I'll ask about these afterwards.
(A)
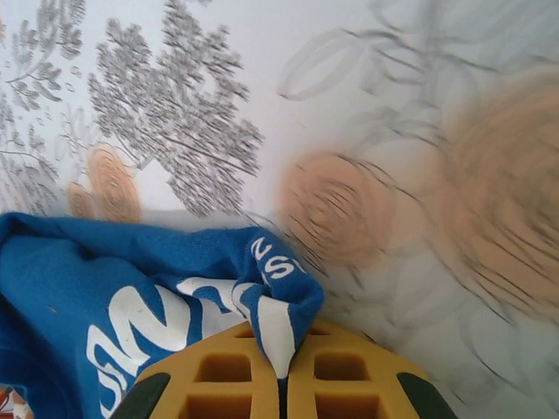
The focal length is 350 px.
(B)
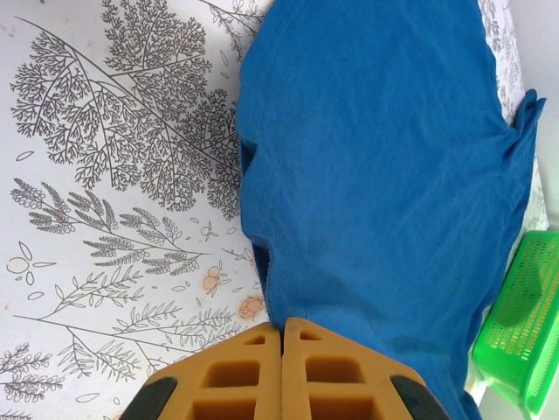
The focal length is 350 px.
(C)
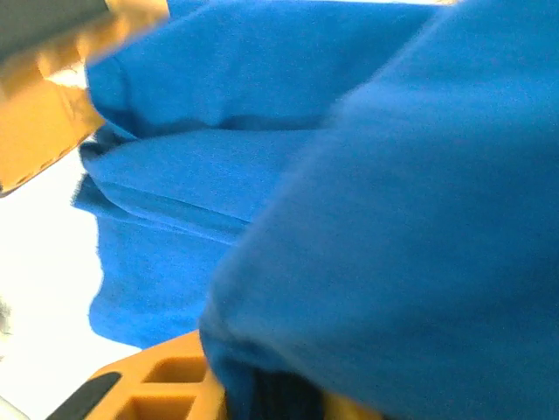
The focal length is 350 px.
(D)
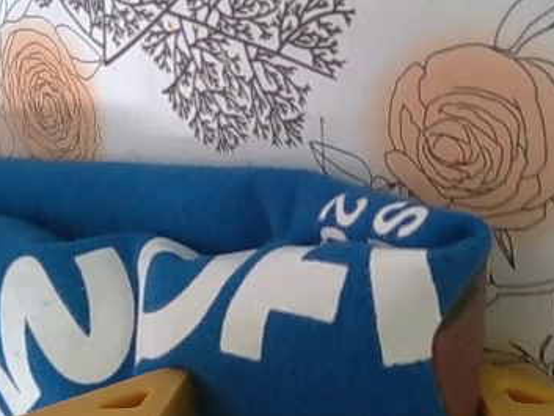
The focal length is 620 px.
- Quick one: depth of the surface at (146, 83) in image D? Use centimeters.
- Approximately 12.2 cm
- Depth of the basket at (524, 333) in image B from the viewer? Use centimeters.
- Approximately 59.0 cm
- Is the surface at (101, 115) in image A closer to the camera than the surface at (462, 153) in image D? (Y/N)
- N
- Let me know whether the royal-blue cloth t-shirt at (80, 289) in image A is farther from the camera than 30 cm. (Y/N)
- N
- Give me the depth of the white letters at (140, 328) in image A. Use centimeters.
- Approximately 11.5 cm
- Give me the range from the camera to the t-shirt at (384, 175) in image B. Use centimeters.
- Approximately 33.0 cm
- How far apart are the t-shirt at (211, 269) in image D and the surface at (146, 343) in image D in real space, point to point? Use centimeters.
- Approximately 1.5 cm
